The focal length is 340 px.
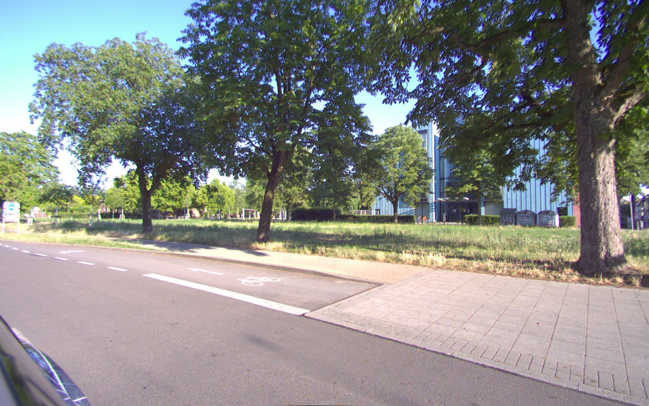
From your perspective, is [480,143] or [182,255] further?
[480,143]

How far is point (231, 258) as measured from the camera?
946cm

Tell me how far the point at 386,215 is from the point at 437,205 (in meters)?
7.54

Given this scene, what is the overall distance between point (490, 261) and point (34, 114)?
20368mm

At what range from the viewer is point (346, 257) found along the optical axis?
31.2ft

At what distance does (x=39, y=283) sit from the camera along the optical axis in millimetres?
7171

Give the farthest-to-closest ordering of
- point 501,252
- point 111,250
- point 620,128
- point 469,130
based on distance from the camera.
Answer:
1. point 111,250
2. point 469,130
3. point 501,252
4. point 620,128

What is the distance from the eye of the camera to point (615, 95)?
20.7 feet

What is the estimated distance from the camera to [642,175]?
31.5ft

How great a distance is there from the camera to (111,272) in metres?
8.24

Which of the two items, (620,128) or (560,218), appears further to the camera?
(560,218)

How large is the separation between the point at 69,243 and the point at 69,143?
4.87m

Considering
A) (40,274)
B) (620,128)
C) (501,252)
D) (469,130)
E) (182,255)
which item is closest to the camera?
(620,128)

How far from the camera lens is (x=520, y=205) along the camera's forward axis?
41351mm

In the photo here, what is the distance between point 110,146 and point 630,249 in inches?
754

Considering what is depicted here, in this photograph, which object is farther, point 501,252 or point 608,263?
point 501,252

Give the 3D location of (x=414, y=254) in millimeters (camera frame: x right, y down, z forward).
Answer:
(2667, 1442, 9426)

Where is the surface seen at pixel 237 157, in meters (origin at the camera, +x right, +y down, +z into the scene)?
(-3.19, -1.67, 13.07)

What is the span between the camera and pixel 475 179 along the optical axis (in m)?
30.6

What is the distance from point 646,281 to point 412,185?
29.3 meters

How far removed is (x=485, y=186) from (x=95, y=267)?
100 ft

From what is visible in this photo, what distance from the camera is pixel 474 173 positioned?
29.2 m

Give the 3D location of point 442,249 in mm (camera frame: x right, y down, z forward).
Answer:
(4027, 1513, 11050)
